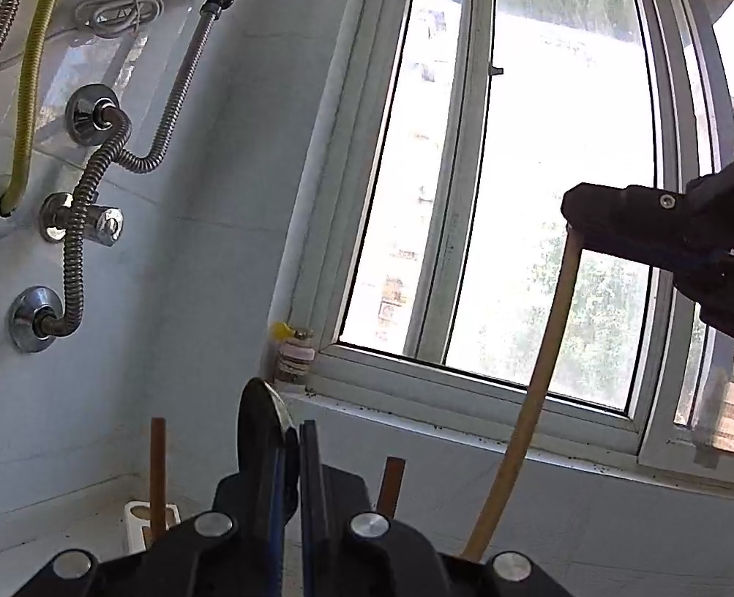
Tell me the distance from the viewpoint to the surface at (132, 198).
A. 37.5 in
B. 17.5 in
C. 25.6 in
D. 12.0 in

B. 17.5 in

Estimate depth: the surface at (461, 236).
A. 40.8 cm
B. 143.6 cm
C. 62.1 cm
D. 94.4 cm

C. 62.1 cm

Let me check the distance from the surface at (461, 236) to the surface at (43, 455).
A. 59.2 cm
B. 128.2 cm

A. 59.2 cm

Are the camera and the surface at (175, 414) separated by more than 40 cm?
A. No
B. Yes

B. Yes

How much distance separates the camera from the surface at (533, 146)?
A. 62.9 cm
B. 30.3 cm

A. 62.9 cm

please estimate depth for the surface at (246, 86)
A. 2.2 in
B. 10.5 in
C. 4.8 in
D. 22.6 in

D. 22.6 in

